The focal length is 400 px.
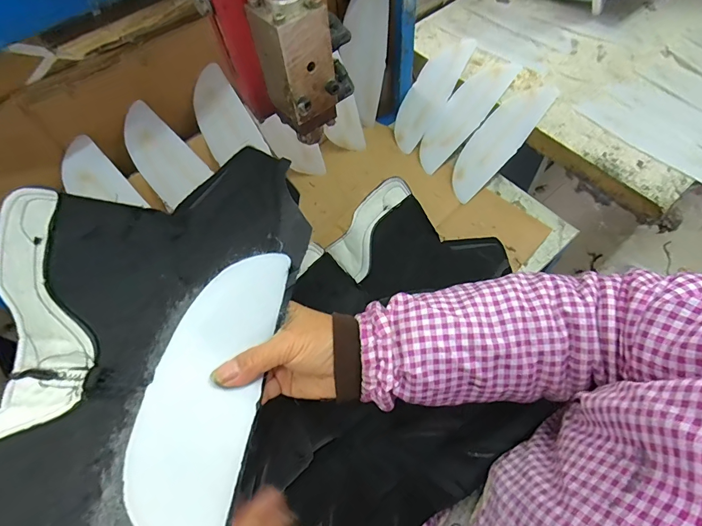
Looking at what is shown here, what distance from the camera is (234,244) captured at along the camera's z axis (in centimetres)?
32.3

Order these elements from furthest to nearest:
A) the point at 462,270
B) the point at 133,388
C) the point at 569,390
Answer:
the point at 462,270 > the point at 569,390 > the point at 133,388

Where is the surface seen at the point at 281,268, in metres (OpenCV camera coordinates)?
(-0.055, 0.004, 0.323)

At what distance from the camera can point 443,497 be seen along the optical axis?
38.2 centimetres

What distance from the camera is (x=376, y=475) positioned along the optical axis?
39.8cm

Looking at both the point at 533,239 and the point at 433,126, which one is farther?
the point at 433,126

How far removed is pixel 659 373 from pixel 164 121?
22.34 inches

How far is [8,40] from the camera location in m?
0.34

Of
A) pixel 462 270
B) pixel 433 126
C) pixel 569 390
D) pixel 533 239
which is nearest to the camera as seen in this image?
pixel 569 390

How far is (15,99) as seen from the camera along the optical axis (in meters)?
0.43

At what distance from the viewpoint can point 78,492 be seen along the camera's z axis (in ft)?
0.74

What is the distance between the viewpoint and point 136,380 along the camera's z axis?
0.925 feet

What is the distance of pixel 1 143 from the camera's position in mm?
440

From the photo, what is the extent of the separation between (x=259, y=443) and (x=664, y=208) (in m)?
0.59

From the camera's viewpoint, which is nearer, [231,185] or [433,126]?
[231,185]

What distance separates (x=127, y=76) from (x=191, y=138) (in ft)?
0.34

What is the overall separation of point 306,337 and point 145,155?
0.37 m

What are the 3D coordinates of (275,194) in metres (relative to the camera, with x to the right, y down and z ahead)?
(-0.063, -0.057, 0.337)

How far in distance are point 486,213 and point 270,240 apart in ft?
1.28

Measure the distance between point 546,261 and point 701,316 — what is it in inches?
13.32

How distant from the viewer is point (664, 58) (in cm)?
66.5

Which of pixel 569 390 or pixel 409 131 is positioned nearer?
pixel 569 390

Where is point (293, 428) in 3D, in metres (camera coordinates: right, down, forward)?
(-0.052, 0.155, 0.373)
